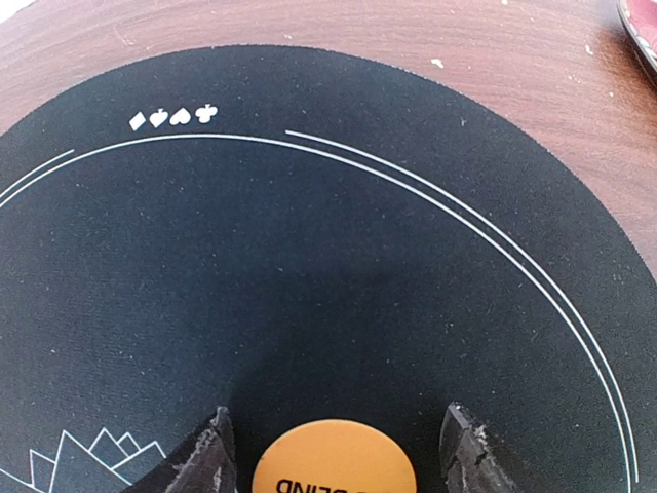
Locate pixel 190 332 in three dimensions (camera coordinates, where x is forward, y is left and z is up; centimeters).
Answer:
(10.2, 4.5, -2.8)

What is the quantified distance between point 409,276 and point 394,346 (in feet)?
0.07

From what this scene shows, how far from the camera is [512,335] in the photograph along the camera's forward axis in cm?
10.1

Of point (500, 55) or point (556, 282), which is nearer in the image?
point (556, 282)

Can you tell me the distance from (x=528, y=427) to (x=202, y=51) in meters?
0.20

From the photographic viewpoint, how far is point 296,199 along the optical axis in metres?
0.12

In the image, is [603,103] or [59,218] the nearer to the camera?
[59,218]

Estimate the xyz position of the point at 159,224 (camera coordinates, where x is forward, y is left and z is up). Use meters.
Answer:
(0.112, 0.061, 0.007)

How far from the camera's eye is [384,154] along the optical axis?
12.0 cm

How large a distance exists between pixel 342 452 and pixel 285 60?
0.483 ft

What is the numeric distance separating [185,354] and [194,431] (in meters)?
0.03

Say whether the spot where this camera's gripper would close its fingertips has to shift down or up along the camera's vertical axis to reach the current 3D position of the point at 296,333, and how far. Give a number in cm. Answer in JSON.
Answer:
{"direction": "up", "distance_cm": 2.8}

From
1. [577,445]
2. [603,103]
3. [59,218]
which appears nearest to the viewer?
[577,445]

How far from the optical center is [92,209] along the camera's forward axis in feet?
0.38

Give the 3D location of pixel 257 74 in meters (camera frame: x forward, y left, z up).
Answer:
(0.132, 0.032, 0.071)

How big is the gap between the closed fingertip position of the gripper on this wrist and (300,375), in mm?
20

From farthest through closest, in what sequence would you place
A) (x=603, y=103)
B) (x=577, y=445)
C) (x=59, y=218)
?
(x=603, y=103) → (x=59, y=218) → (x=577, y=445)

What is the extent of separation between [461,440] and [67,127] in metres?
0.20

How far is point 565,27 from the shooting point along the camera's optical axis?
15.3 centimetres

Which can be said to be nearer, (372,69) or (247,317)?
(247,317)

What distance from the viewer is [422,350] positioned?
100mm

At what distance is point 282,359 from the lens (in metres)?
0.10

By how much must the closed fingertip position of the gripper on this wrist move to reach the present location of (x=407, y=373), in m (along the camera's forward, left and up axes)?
(0.006, -0.020, 0.016)

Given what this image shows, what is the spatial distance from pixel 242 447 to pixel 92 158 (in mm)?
127

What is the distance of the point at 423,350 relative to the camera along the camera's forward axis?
0.10 metres

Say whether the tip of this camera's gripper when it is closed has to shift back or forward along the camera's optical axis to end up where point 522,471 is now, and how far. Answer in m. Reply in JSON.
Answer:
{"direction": "back", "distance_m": 0.037}

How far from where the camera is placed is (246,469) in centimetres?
8.9
